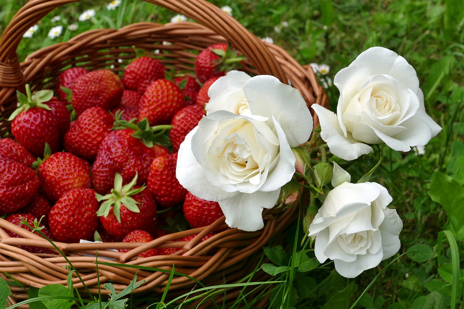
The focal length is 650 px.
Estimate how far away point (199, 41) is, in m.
0.493
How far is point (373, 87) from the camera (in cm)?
32.2
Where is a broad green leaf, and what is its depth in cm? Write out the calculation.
Position in the image: (420, 253)
Opposite edges: (407, 254), (433, 252)
Apparent span = √((433 − 407)² + (254 − 252)²) = 26 px
Physical span ≈ 1.6 cm
Distance = focal length × physical span / apparent span = 650 × 1.6 / 26 = 40.0 cm
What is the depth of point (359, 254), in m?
0.318
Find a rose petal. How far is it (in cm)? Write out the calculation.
Position in the image: (196, 174)
Opposite edges: (179, 146), (213, 200)
Apparent span = √((213 − 179)² + (200 − 146)²) = 64 px
Physical span ≈ 3.1 cm
Distance = focal length × physical span / apparent span = 650 × 3.1 / 64 = 31.5 cm
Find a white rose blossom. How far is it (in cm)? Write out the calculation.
Position in the image: (245, 148)
Opposite edges: (219, 203), (277, 79)
Apparent span = √((277 − 219)² + (203 − 79)²) = 137 px
Physical span ≈ 6.5 cm
Distance = focal length × physical span / apparent span = 650 × 6.5 / 137 = 30.8 cm
